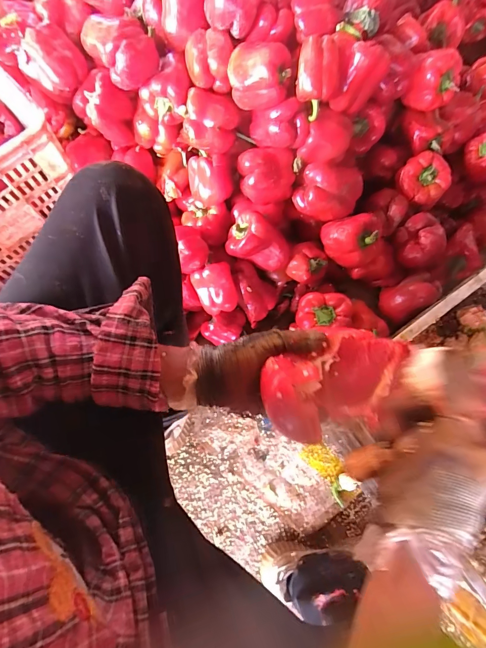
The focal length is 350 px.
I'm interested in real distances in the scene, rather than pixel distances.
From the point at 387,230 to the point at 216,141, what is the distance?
0.37 meters

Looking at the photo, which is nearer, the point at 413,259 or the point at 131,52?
the point at 131,52

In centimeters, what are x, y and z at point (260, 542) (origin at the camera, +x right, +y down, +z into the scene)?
(3.5, 42.3, 67.5)

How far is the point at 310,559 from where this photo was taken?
1.895 feet

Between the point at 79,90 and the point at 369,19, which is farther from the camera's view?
the point at 79,90

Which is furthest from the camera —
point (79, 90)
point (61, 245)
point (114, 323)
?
point (79, 90)

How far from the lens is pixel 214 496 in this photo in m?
0.70

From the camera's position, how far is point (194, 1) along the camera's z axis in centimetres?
57.5

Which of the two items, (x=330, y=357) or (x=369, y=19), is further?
(x=369, y=19)

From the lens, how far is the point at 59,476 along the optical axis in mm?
307

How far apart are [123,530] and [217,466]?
0.44m

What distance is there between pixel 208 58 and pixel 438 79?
40.2 cm

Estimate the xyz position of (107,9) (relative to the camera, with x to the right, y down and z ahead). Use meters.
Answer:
(-0.245, -0.571, 0.630)

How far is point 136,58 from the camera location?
22.29 inches

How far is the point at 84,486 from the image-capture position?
1.002 feet

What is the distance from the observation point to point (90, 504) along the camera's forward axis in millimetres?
300

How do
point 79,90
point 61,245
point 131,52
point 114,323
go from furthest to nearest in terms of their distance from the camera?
point 79,90
point 131,52
point 61,245
point 114,323

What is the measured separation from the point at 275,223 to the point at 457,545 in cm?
63.6

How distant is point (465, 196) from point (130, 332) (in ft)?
2.70

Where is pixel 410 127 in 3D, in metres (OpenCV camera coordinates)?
(0.331, -0.389, 0.686)

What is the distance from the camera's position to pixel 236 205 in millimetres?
713

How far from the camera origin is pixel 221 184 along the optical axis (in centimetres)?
65.2

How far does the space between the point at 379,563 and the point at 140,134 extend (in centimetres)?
74.6
